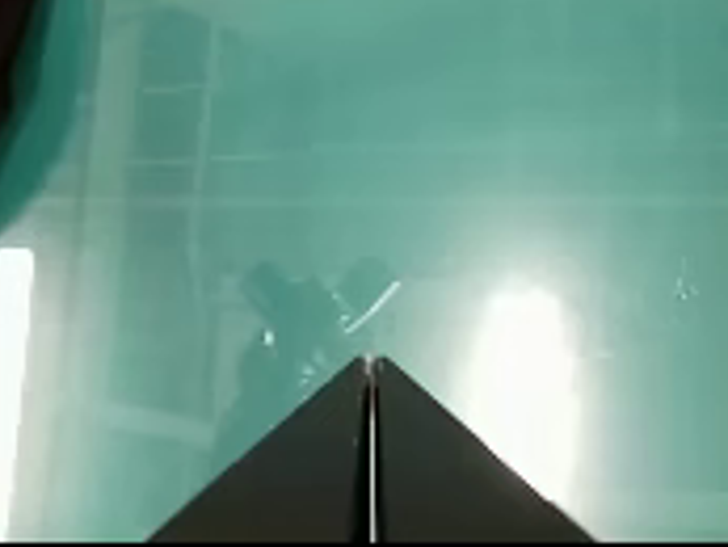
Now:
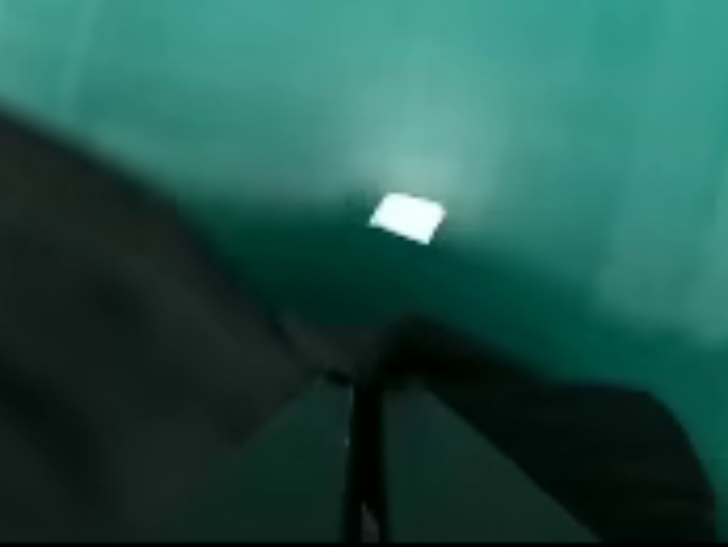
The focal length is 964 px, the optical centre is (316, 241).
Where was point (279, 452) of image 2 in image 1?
on the gripper
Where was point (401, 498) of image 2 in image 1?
on the gripper
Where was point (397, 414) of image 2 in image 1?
on the gripper
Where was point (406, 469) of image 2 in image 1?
on the gripper
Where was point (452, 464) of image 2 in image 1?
on the gripper
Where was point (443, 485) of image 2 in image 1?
on the gripper
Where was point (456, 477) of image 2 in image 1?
on the gripper
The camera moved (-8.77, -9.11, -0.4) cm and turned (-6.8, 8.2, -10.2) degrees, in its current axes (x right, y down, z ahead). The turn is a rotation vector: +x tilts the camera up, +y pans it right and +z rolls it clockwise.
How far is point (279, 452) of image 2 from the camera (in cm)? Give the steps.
Same point in image 1: it moves with the camera, so can't triangulate
Estimated depth ~ 12.7 cm
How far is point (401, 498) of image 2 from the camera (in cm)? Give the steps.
Same point in image 1: it moves with the camera, so can't triangulate
Estimated depth ~ 12.3 cm
